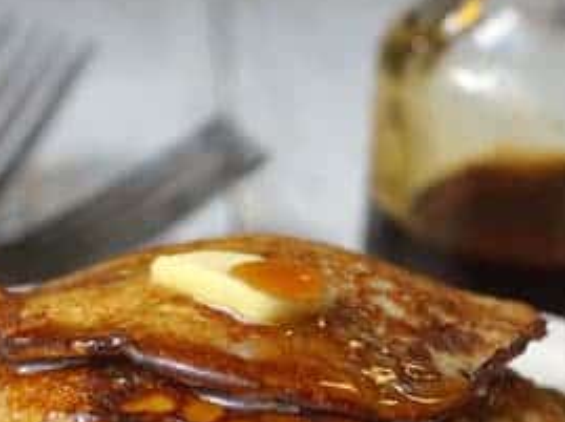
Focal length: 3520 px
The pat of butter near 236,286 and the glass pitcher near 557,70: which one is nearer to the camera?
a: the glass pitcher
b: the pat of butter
b
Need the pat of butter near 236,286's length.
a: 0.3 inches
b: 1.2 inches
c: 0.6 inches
b
